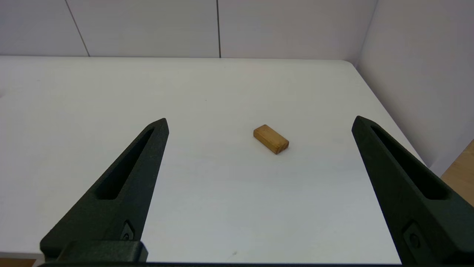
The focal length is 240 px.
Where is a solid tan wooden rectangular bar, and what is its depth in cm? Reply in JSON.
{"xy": [265, 134], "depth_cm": 40.3}
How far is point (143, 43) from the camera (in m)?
0.650
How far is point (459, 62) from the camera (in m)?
0.346
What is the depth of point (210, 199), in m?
0.321
